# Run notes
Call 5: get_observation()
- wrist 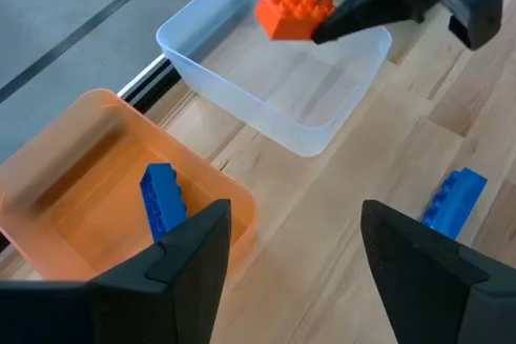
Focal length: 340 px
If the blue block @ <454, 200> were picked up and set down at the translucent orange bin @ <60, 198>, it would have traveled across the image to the left.
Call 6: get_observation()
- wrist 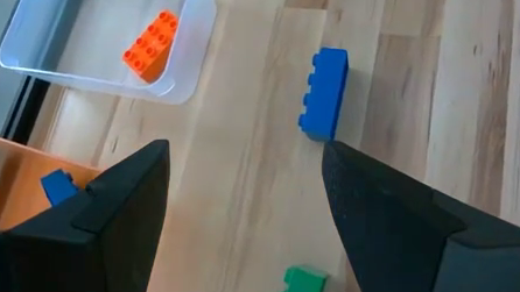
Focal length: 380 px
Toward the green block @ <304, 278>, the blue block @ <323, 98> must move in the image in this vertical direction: down.
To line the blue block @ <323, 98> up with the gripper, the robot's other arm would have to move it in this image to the left.
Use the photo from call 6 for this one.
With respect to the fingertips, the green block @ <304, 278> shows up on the right side of the frame.
